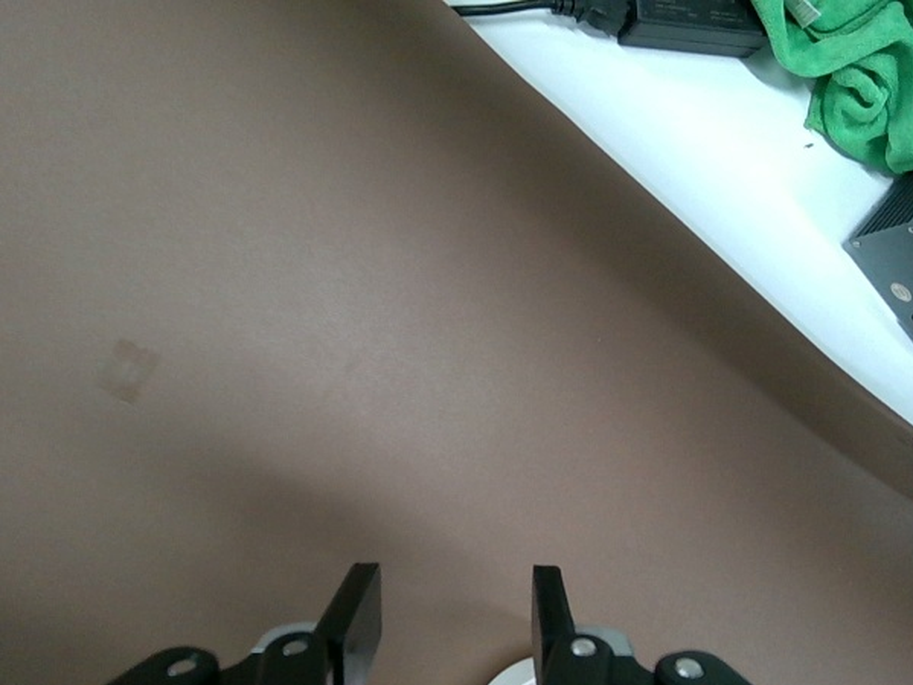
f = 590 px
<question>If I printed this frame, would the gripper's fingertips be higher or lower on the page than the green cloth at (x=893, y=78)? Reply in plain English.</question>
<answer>The gripper's fingertips are lower in the frame.</answer>
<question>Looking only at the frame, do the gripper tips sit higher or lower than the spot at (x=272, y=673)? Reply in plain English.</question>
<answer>In the frame, the gripper tips appear higher than the spot at (x=272, y=673).</answer>
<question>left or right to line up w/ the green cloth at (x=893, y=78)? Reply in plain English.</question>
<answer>From the hand's current position, the green cloth at (x=893, y=78) is to the right.</answer>
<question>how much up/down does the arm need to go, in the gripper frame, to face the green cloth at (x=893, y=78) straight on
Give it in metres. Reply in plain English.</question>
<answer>To bring the jaws onto the green cloth at (x=893, y=78) vertically in the wrist view, the gripper should travel 0.238 m up.</answer>
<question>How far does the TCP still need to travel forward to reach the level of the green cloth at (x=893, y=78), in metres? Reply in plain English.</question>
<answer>To be level with the green cloth at (x=893, y=78), the gripper must still advance 0.251 m.</answer>
